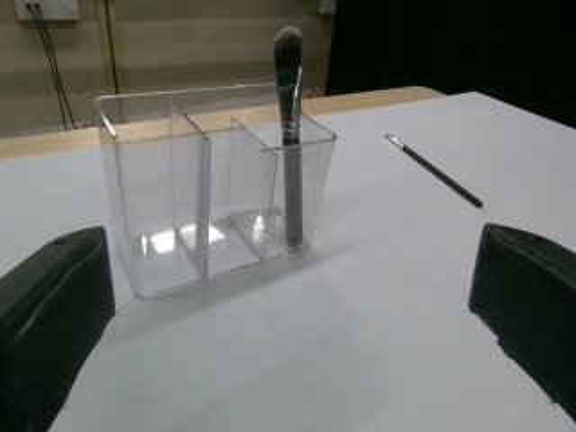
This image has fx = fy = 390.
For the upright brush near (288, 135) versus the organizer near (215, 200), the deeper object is the upright brush.
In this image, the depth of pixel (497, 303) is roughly 9.0 cm.
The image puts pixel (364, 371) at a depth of 20.8 cm.
